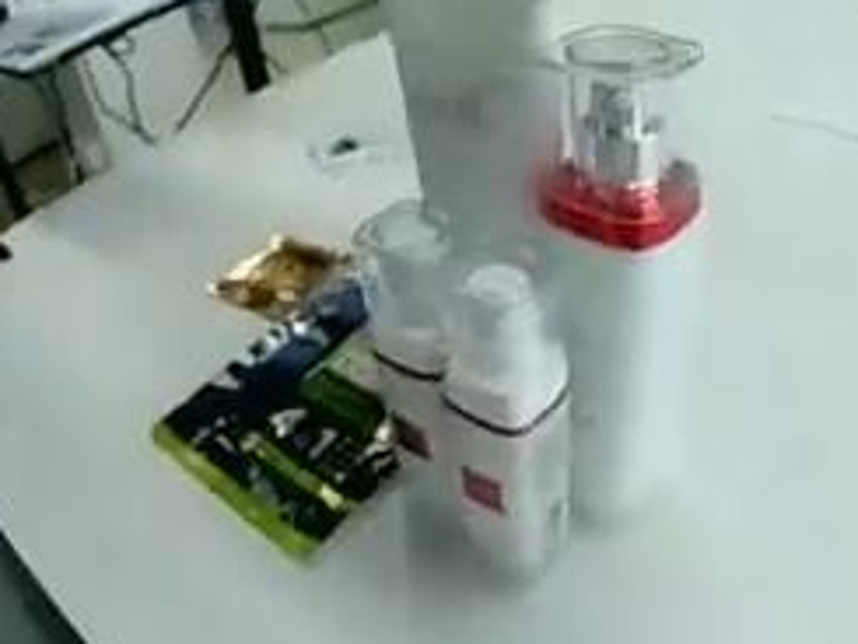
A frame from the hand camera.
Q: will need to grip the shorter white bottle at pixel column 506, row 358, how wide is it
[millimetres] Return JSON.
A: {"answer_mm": 34}
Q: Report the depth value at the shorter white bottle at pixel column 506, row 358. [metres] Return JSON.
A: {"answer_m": 0.181}
